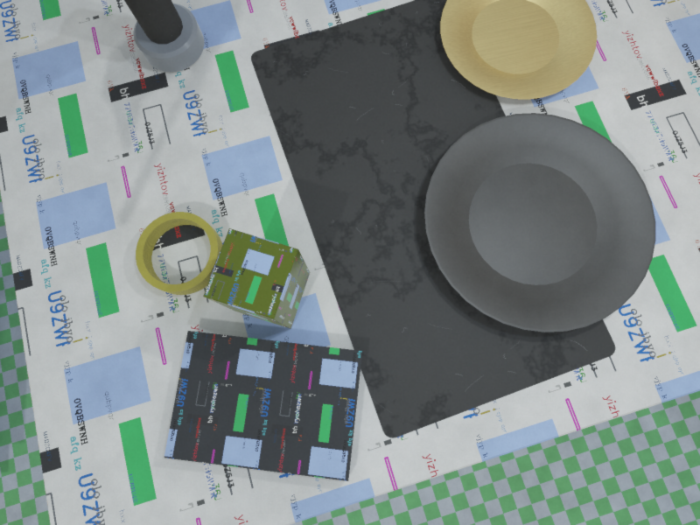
Q1. If I'm looking through this camera, how far away is the box at [258, 278]?
1) 16.9 inches
2) 24.7 inches
3) 52.2 inches
4) 35.9 inches
A1. 1)

Q2. Is the spot at pixel [679, 432] farther from the camera than the plate at [540, 222], or is it the other way around?
1) the plate at [540, 222]
2) the spot at pixel [679, 432]
A2. 2)

Q3. What is the depth value of the book at [265, 405]?
1) 34.0 inches
2) 19.5 inches
3) 11.1 inches
4) 6.4 inches
A3. 2)

Q4. Depth to the spot at pixel [535, 286], please.
1) 94.8 inches
2) 21.0 inches
3) 44.6 inches
4) 9.9 inches
A4. 2)

Q5. Distance from the spot at pixel [535, 286] to the book at [265, 405]?
1) 27.2 inches
2) 12.8 inches
A5. 2)

